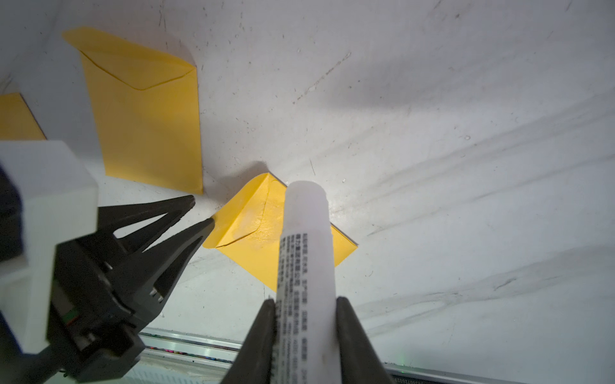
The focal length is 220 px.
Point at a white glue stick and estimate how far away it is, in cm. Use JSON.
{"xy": [306, 346], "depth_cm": 6.8}
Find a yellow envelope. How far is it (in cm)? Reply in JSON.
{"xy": [142, 83], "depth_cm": 18.9}
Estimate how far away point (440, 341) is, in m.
0.244
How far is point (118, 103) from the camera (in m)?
0.199
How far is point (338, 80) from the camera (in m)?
0.165
